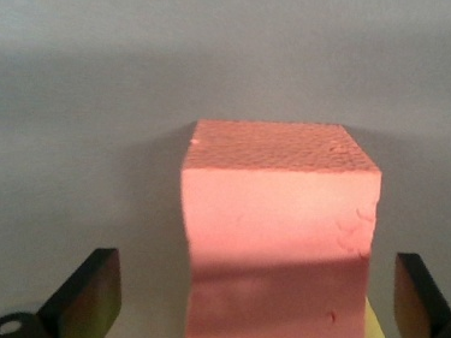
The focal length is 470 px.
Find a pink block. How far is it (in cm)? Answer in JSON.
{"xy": [279, 196], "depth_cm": 13.5}
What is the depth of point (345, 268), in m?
0.142
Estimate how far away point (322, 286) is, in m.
0.142
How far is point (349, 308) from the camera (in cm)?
14.4
